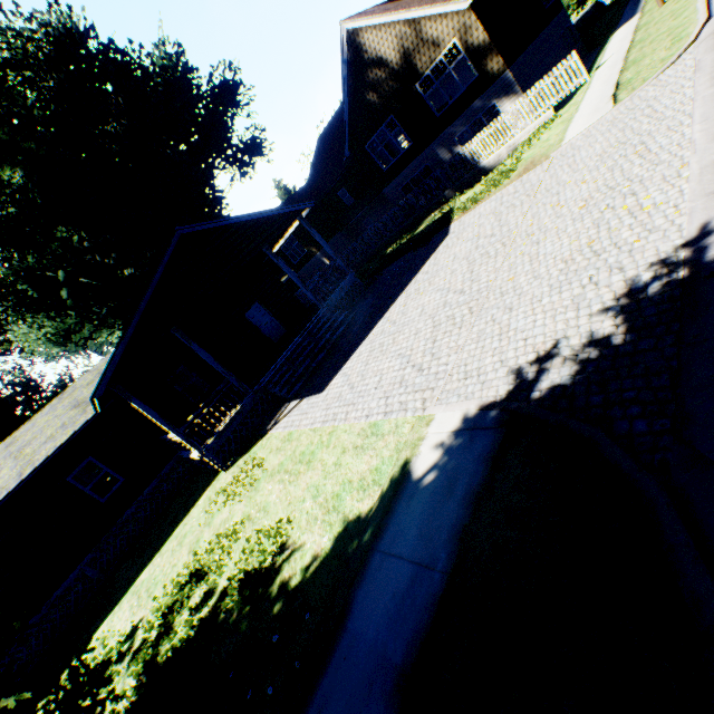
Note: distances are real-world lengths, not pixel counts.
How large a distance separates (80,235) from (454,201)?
20842 mm

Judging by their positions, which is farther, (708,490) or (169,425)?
(169,425)

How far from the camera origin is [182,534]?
10.6 metres

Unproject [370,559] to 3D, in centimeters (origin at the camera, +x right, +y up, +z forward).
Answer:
(17, -241, 425)

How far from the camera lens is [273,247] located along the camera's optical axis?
18016mm

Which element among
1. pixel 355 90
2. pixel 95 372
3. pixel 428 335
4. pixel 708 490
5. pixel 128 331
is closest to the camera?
pixel 708 490

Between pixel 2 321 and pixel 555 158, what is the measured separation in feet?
108

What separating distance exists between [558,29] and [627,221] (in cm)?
2831

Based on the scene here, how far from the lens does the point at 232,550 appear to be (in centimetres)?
730

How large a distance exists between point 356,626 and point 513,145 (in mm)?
20723

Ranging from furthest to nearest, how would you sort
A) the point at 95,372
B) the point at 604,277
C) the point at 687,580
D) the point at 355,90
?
1. the point at 355,90
2. the point at 95,372
3. the point at 604,277
4. the point at 687,580

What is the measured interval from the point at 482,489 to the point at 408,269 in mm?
11197

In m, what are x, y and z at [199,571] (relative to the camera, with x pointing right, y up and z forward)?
(-3.37, -4.59, 7.62)

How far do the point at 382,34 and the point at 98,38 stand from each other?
17.5 m

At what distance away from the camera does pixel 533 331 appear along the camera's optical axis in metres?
5.20

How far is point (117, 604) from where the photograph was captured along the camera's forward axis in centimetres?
1033

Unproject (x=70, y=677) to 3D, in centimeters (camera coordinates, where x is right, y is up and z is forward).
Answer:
(-438, -491, 547)

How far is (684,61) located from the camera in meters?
8.59

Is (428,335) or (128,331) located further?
(128,331)

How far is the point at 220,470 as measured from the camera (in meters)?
12.8

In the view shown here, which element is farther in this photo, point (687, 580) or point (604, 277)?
point (604, 277)

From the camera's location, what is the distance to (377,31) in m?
19.2

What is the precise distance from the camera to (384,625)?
3504 millimetres
